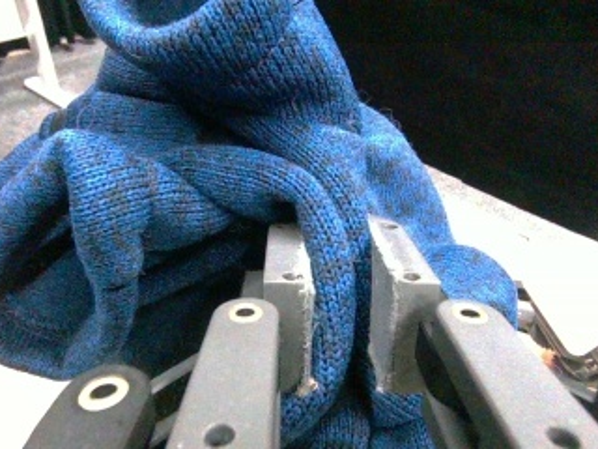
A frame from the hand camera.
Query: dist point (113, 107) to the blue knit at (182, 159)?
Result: ~2.3 centimetres
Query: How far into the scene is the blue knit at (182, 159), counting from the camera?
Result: ~9.4 centimetres
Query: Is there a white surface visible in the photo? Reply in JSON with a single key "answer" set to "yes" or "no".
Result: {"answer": "yes"}
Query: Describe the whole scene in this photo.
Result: A robot gripper with grey jaws is closed around a fold of blue knitted fabric, which is bunched up and fills much of the view. The fabric is over a white surface, with a shiny metallic-edged object partly visible at the right. The background is dark at the upper right, and a grey floor shows at the upper left.
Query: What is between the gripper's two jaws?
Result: A fold of blue knitted fabric
